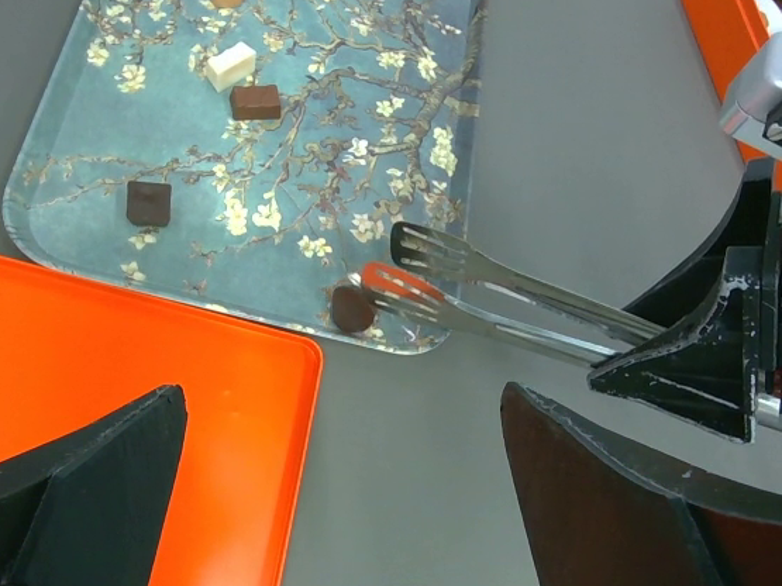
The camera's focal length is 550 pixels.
### Where, left or right, would the brown block located at column 251, row 100 be in a top-bottom flipped copy of the picture?
Left

### Turning the photo upside down by flipping it top to bottom, on which side would the dark square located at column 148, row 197 appear, right or left?
Left

### If this picture were projected onto a screen, which side would the brown block located at column 251, row 100 be on for the audience in front: right or left?
Left

### Would rotating the camera to the right push the dark square further from the centre of view?
Yes

